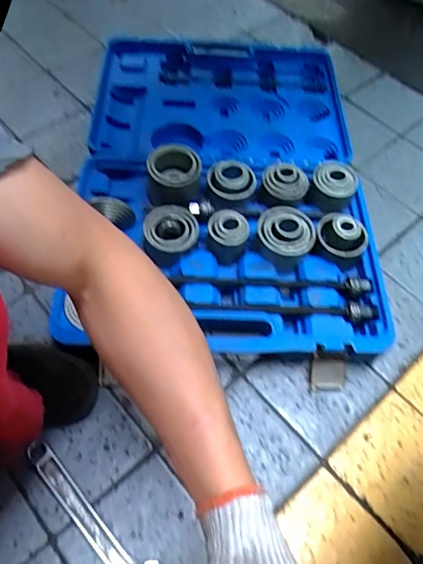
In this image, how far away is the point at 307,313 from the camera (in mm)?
664

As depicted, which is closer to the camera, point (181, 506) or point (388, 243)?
point (181, 506)

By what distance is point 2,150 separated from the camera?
29.4 centimetres

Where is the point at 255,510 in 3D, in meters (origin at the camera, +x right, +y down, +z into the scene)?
(0.030, 0.156, 0.310)

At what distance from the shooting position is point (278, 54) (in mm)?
969

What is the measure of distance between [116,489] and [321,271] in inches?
16.63

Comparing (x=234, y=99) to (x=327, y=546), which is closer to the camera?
(x=327, y=546)

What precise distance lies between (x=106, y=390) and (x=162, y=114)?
1.818 ft

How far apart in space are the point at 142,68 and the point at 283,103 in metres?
0.301

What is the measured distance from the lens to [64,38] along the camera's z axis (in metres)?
1.019

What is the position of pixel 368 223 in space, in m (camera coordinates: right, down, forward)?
(0.263, -0.097, 0.759)

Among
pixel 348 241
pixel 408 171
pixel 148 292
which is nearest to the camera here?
pixel 148 292

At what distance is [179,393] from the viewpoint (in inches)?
13.73

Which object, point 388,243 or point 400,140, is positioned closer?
point 388,243

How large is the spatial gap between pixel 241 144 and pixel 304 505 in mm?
620

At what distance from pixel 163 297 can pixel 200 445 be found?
12.0 cm

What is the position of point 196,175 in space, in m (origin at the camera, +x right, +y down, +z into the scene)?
(-0.024, -0.173, 0.731)

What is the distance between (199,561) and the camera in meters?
0.528

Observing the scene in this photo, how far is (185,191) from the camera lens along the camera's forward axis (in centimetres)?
73.4

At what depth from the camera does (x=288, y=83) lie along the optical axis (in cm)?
96.6

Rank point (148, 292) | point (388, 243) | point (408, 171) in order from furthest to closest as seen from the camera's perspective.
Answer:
point (408, 171), point (388, 243), point (148, 292)

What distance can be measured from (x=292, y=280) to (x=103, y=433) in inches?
14.12

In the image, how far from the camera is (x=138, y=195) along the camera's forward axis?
0.752m
